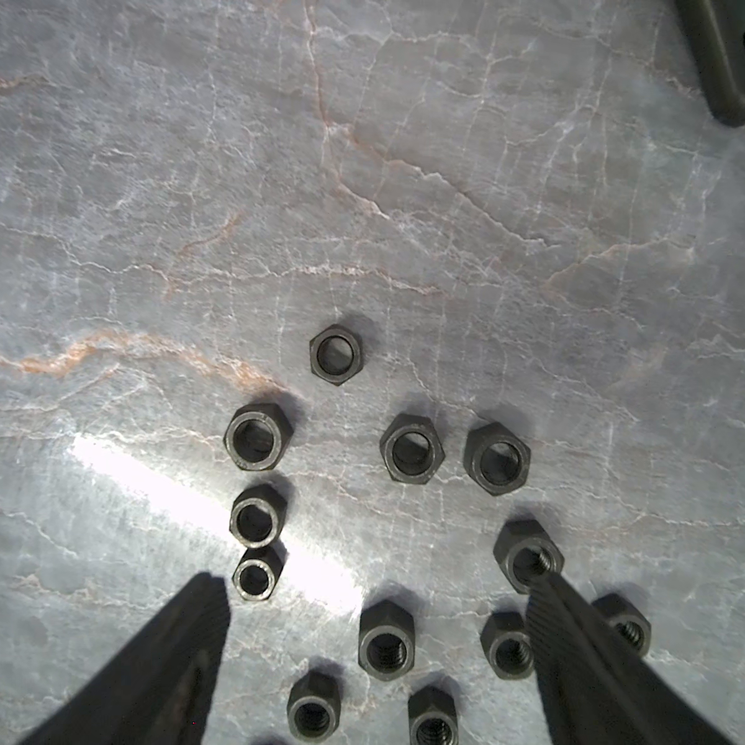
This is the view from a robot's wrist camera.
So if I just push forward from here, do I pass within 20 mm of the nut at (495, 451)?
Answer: no
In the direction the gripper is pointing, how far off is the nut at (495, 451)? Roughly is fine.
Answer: 76 mm
